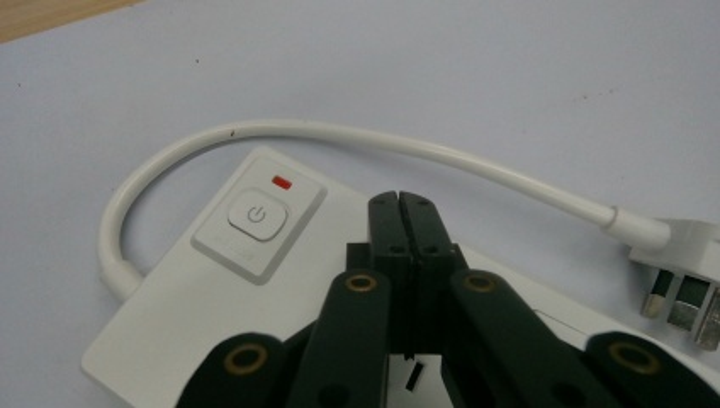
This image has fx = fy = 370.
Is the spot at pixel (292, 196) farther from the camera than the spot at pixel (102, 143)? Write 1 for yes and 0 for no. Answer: 0
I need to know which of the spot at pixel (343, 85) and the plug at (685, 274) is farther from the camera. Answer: spot at pixel (343, 85)
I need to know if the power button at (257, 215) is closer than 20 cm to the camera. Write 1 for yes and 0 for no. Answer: 1
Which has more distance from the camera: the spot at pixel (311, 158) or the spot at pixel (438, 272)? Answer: spot at pixel (311, 158)
